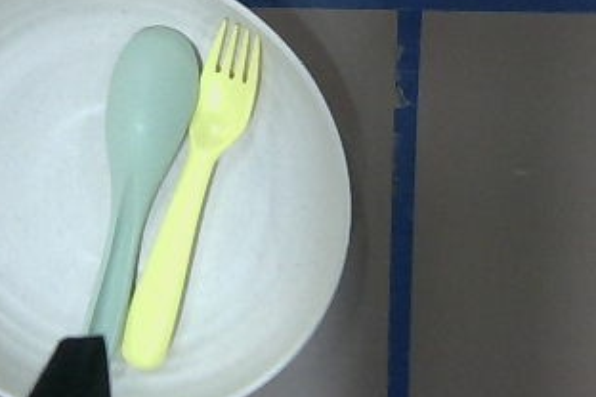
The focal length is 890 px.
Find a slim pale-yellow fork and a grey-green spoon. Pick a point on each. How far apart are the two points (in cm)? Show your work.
Slim pale-yellow fork: pixel (234, 60), depth ≈ 36.6 cm
Grey-green spoon: pixel (153, 83), depth ≈ 36.4 cm
Gap in the image plane ≈ 3.4 cm
Depth gap = 36.6 - 36.4 = 0.2 cm
Straight-line distance = √(gap in the image plane² + depth gap²) = √(3.4² + 0.2²) = 3.4 cm
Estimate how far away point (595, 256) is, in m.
0.388
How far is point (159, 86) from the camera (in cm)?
36.4
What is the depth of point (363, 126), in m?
0.381
